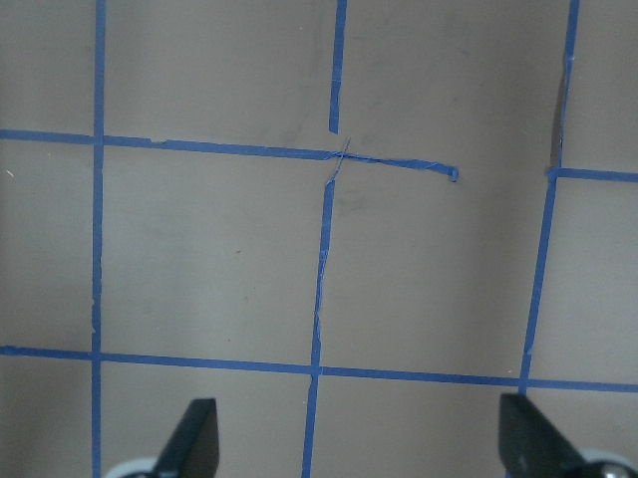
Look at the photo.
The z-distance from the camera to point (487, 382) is 20.3in.
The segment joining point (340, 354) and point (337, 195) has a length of 6.8in.
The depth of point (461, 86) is 18.6in.
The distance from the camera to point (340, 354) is 20.1in.
